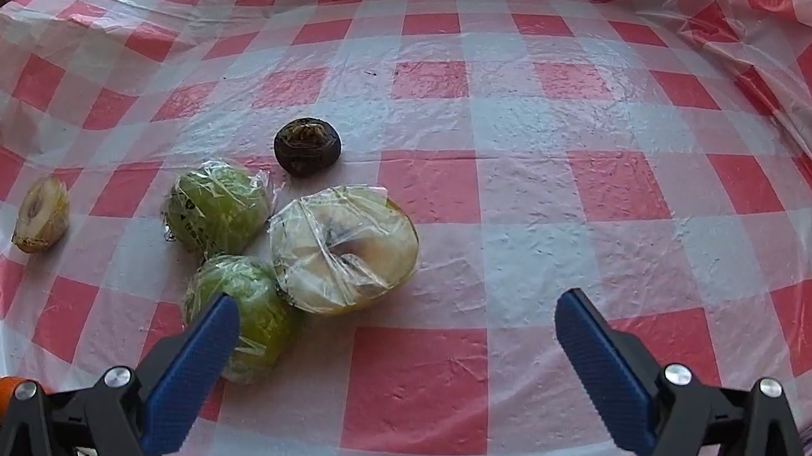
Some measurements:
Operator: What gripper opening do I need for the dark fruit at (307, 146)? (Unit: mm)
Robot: 40 millimeters or so.
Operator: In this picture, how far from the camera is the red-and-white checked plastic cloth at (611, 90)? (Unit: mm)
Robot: That's 266 millimeters.
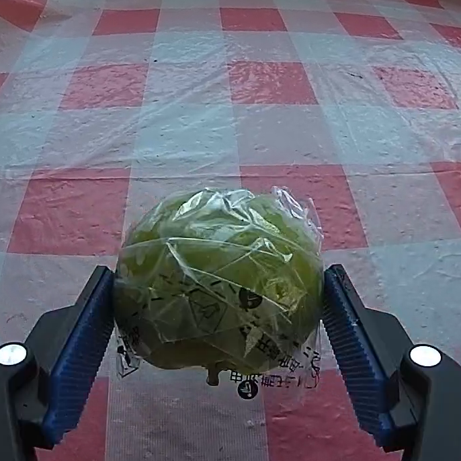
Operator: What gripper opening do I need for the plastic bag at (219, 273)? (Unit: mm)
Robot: 54 millimeters or so.
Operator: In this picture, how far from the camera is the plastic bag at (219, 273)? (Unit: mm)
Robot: That's 92 millimeters.
